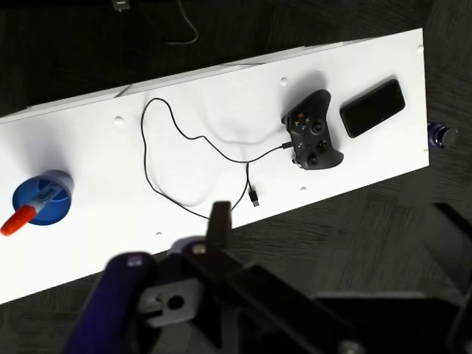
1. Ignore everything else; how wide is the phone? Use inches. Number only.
2.7
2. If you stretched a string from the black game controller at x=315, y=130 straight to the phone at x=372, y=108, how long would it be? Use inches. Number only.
6.1
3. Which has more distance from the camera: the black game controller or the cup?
black game controller
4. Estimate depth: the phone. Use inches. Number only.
29.0
